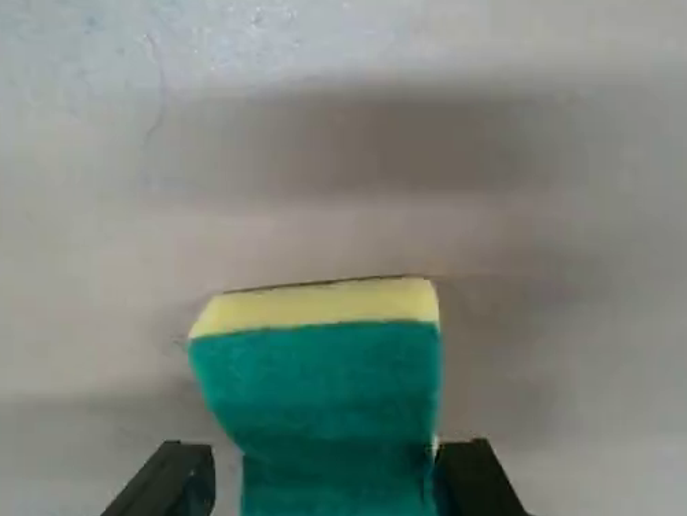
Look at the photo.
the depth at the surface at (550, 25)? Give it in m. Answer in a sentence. The depth of the surface at (550, 25) is 0.137 metres.
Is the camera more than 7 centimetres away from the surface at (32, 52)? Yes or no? yes
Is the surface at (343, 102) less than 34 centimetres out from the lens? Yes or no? yes
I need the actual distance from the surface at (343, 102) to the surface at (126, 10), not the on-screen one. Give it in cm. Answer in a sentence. The segment joining the surface at (343, 102) and the surface at (126, 10) has a length of 6.1 centimetres.
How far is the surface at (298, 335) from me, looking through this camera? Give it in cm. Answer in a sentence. From where the picture was taken, the surface at (298, 335) is about 14.1 centimetres away.
